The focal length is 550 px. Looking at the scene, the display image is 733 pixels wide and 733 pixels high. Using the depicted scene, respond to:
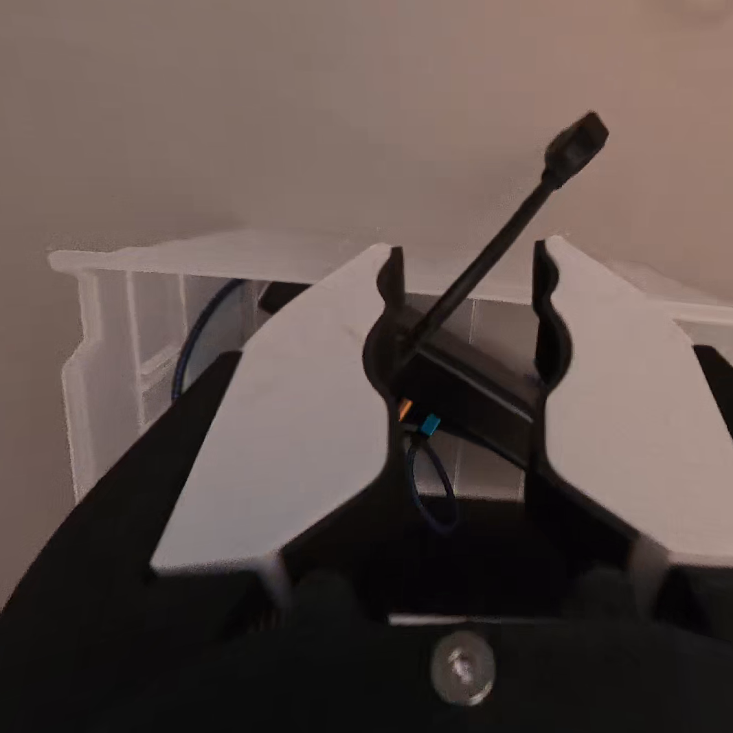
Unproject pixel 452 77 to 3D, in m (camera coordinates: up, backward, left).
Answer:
(0.124, -0.218, -0.038)

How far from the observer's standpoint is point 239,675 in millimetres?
58

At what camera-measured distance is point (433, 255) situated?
252mm

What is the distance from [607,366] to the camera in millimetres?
85

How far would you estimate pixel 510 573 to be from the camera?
283 mm

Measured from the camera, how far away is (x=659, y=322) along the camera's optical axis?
0.299ft

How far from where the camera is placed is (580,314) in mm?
95

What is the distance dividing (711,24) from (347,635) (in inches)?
10.15

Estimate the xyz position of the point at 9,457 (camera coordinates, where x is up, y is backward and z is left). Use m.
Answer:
(-0.041, -0.333, 0.173)

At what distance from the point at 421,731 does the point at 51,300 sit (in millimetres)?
290

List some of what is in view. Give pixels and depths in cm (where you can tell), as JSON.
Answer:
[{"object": "black USB hub", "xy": [468, 391], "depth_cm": 20.9}, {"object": "free plug", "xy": [580, 137], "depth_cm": 16.7}, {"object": "clear plastic bin", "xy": [168, 258]}, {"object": "blue braided cable", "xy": [426, 480]}]

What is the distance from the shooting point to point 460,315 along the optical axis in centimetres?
26.1

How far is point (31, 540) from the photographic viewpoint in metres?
0.354

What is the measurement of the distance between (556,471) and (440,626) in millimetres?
25
